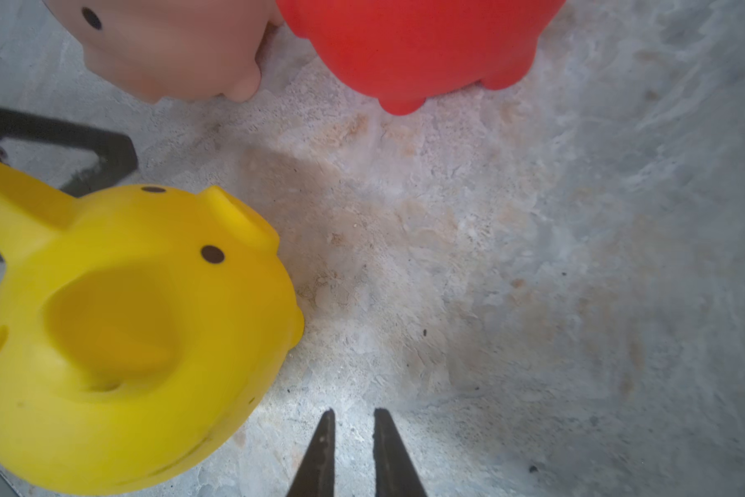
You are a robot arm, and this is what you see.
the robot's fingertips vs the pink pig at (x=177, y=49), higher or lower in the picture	lower
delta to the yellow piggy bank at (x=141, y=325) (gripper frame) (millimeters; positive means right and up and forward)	-61, 38, 0
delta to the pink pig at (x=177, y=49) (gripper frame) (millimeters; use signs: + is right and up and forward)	-90, 115, 106
